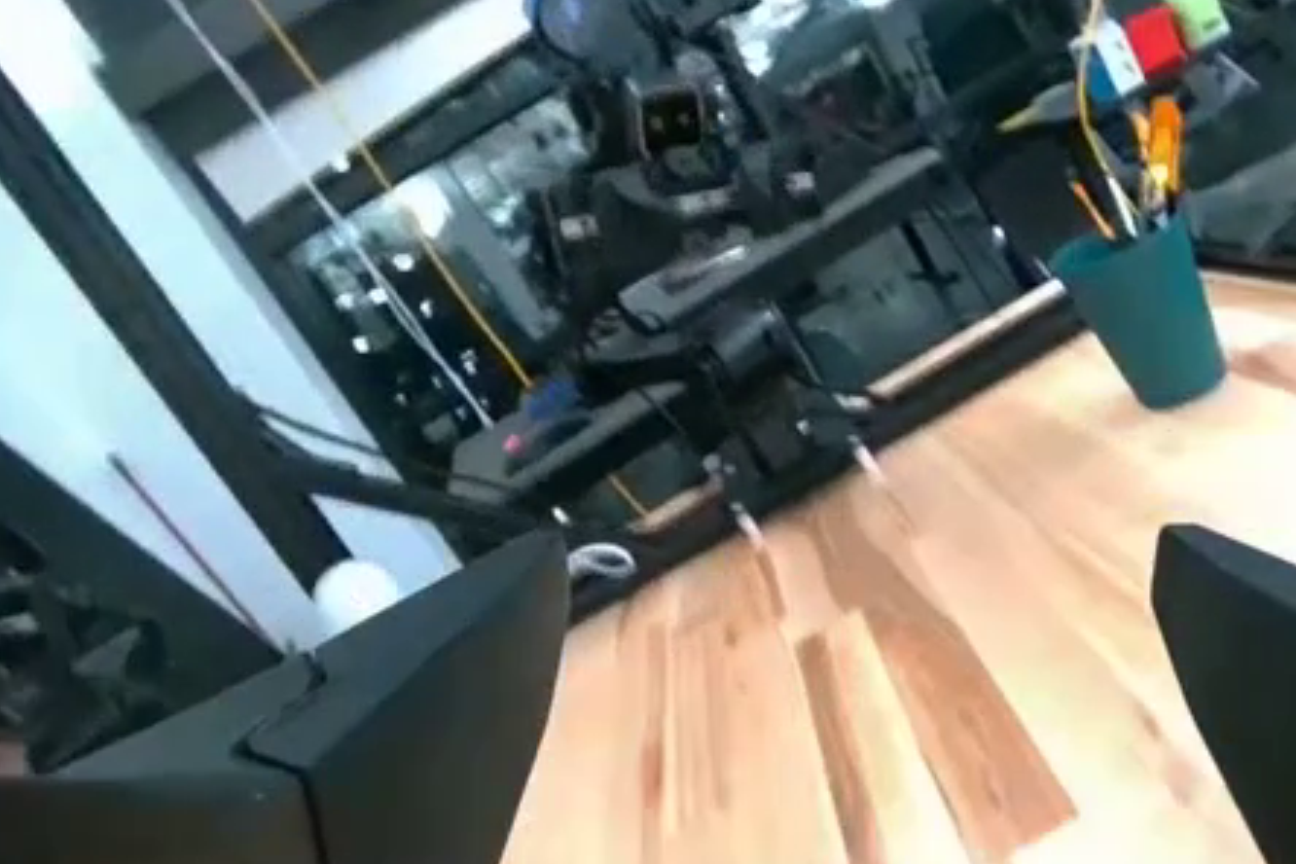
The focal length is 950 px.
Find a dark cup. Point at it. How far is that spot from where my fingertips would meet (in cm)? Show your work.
Where the fingertips would meet: pixel (880, 559), depth ≈ 10.9 cm
Dark cup: pixel (1136, 287), depth ≈ 54.2 cm
Forward = object depth - fingertip depth = 54.2 - 10.9 = 43.3 cm
Right of the fingertips ≈ 18.9 cm
Down from the fingertips ≈ -8.2 cm
Distance = √(forward² + right² + down²) = √(43.3² + 18.9² + (-8.2)²) = 48.0 cm
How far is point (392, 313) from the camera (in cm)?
379.2
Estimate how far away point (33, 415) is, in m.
3.249
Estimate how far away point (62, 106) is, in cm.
333.5
